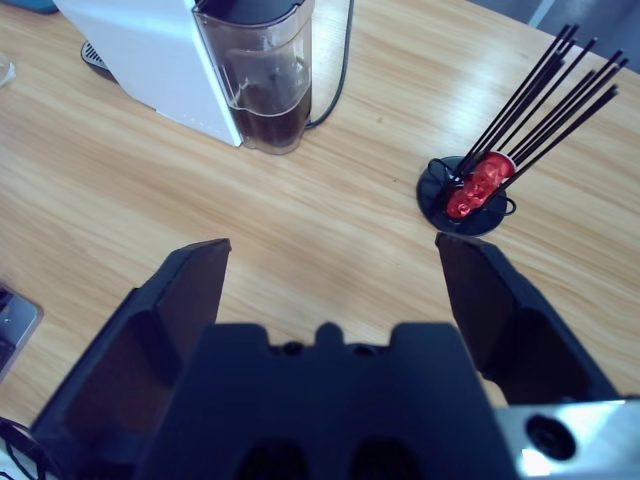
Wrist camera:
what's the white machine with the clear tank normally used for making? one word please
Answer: coffee
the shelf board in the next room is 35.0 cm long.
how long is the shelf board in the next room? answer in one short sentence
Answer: the shelf board is 35.0 cm long.
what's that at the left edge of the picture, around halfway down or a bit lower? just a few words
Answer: a dark, shiny phone-like device
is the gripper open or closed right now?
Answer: the gripper is open.
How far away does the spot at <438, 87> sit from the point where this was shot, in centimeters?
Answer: 42.7 centimeters
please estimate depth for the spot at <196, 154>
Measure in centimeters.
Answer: 37.8 centimeters
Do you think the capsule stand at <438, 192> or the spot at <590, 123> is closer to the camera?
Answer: The capsule stand at <438, 192>
